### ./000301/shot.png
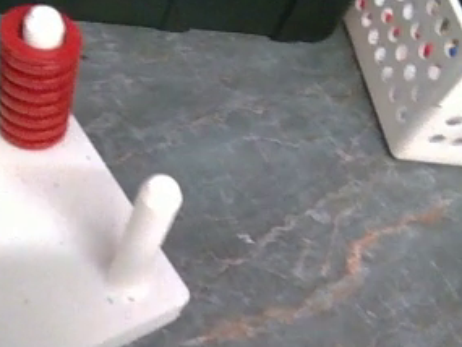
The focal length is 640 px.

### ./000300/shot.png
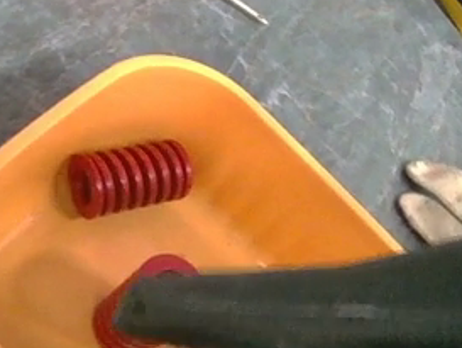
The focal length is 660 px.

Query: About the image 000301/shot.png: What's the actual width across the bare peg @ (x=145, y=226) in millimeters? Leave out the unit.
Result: 14
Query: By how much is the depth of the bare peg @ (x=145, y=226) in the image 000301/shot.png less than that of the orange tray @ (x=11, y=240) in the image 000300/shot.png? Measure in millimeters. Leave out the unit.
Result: 67
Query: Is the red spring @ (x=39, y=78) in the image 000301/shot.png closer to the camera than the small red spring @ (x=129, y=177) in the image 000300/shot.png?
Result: yes
